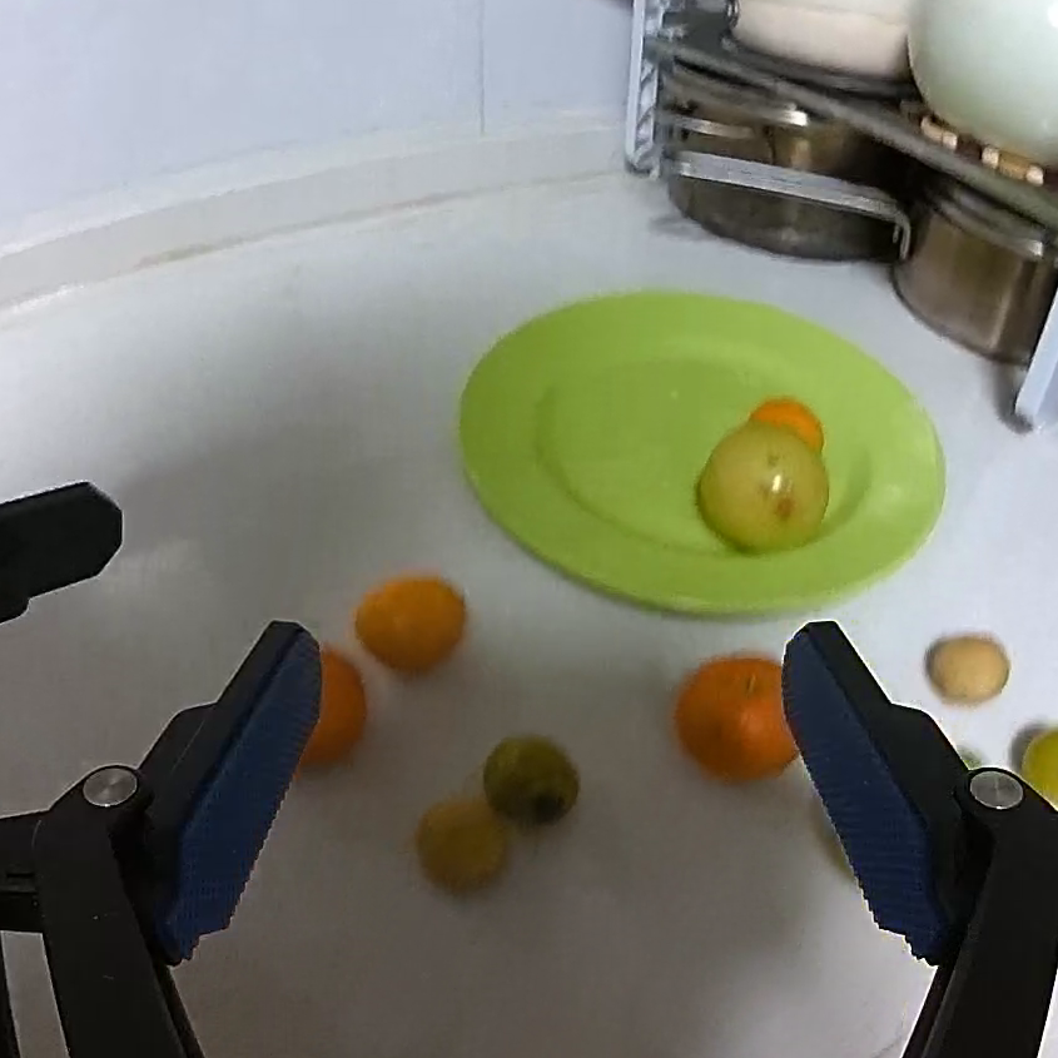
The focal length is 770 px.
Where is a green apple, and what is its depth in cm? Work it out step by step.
Pixel: (765, 488)
Edges: (696, 488), (828, 488)
Apparent size = 828 - 696 = 132 px
Physical size ≈ 5.0 cm
Distance = focal length × physical size / apparent size = 770 × 5.0 / 132 = 29.2 cm
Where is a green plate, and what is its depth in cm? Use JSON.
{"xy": [592, 461], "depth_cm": 33.7}
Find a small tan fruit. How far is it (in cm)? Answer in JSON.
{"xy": [968, 667], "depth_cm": 22.9}
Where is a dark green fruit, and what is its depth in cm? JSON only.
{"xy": [527, 780], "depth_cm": 20.0}
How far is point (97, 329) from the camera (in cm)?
42.7
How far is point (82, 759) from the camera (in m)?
0.211
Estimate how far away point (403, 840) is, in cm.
20.4
